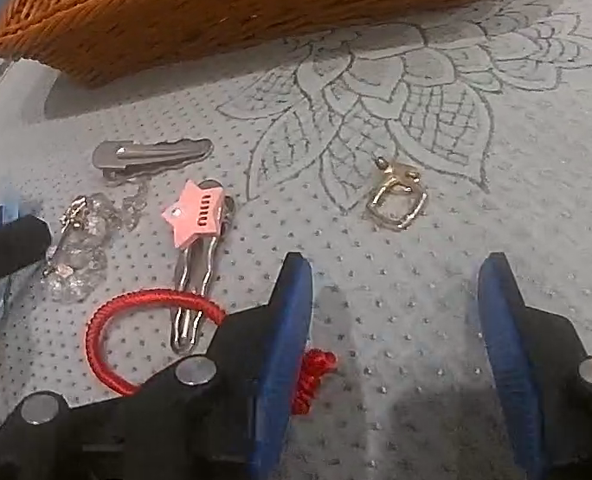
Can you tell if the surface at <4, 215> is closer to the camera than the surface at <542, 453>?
no
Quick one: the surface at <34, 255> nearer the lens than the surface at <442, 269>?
no
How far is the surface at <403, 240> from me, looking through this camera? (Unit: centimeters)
14.4 cm
